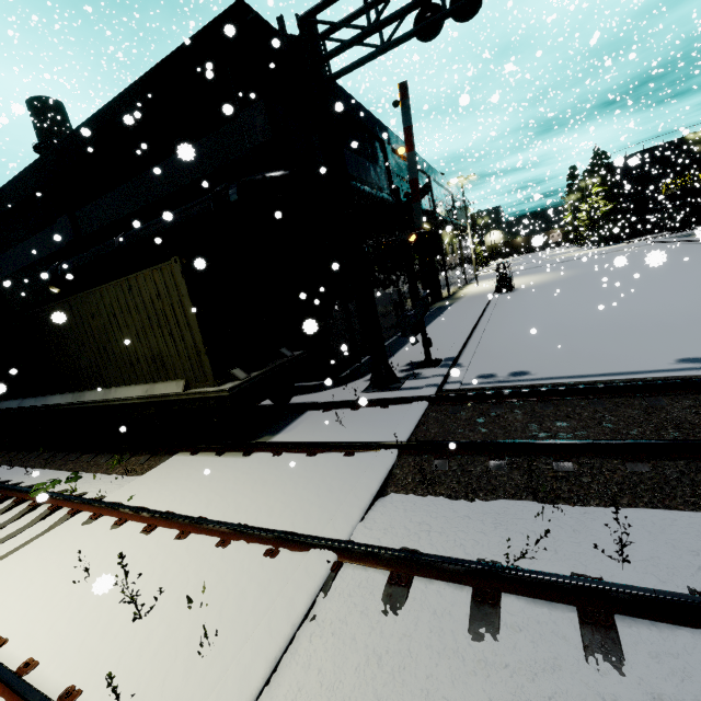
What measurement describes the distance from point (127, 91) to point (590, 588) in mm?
16901

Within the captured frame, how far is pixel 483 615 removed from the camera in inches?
116

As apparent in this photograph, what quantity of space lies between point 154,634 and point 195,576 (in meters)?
0.69

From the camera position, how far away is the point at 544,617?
2.84 metres

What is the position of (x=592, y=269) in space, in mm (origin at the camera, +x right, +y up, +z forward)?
(19208, 6403, 27875)

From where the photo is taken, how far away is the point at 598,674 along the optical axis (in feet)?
7.92

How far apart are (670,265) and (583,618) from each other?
26109 millimetres

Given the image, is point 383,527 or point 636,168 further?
point 636,168

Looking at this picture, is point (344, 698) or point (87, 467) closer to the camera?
point (344, 698)

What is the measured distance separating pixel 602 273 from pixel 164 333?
2790 centimetres

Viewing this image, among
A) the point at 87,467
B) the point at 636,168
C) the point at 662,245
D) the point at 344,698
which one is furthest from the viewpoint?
the point at 636,168

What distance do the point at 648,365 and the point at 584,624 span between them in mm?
7107

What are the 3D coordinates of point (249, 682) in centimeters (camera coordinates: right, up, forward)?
(-80, -261, 275)

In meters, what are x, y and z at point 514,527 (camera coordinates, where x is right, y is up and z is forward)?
(1.81, -1.95, 3.87)

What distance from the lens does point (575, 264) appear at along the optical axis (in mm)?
35906

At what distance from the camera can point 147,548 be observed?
15.9 ft

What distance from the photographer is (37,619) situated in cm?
399

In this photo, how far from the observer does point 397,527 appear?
4203 mm

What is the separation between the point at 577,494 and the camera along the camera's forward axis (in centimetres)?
425

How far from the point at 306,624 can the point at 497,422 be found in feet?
14.8

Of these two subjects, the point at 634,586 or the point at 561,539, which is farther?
the point at 561,539

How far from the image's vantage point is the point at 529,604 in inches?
117

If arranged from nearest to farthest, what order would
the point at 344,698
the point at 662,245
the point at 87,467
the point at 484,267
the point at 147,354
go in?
the point at 344,698 < the point at 147,354 < the point at 87,467 < the point at 662,245 < the point at 484,267
